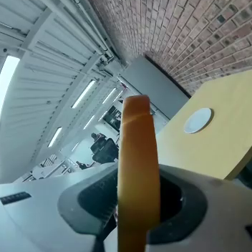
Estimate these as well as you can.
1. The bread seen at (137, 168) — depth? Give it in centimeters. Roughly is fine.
8 cm.
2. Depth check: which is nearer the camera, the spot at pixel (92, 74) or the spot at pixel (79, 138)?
The spot at pixel (92, 74).
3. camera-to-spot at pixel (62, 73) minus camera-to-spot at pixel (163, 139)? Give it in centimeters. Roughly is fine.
182 cm.
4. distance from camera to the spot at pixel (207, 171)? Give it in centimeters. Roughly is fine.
25 cm.
